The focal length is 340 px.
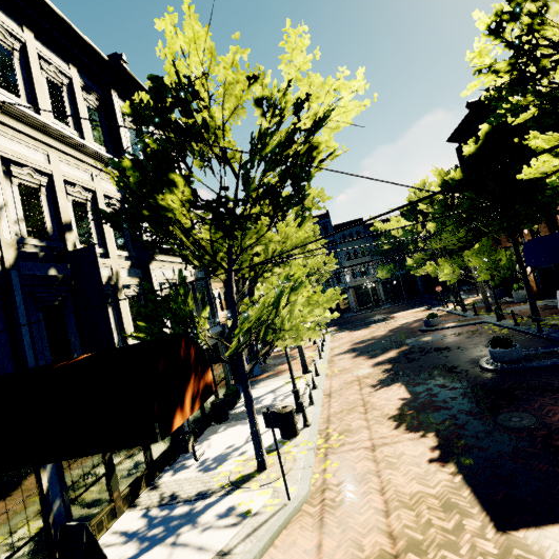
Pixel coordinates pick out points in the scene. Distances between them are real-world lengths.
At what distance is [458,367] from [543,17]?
1168 cm

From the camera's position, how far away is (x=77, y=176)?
9.95 meters

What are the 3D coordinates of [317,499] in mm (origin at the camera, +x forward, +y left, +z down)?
(7565, -854, 4864)

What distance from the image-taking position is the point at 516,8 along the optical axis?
8748 mm

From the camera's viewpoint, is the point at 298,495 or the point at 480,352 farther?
the point at 480,352

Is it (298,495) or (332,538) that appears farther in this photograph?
(298,495)

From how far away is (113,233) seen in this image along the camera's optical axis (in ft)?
36.8

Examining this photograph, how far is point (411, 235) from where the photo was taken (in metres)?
27.7

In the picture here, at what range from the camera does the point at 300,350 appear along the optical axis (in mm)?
18181

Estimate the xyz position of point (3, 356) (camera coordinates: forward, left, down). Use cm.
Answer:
(691, 547, 152)

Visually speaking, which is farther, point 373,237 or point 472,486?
point 373,237

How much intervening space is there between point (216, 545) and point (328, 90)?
10605mm

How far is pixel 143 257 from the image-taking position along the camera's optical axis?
12.1 metres

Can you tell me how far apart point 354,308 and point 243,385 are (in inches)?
1345

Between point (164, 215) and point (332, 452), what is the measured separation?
25.2ft

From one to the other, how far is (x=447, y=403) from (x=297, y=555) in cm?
679

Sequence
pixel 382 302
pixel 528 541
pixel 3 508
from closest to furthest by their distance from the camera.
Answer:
pixel 528 541 < pixel 3 508 < pixel 382 302

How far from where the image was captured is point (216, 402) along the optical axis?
1375cm

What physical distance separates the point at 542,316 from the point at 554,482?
14972 mm

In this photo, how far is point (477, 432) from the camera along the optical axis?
8.55 meters

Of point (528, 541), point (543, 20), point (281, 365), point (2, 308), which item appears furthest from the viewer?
point (281, 365)

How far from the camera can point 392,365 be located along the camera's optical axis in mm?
16257

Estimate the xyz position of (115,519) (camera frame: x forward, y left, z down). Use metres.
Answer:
(8.61, 4.04, 5.92)
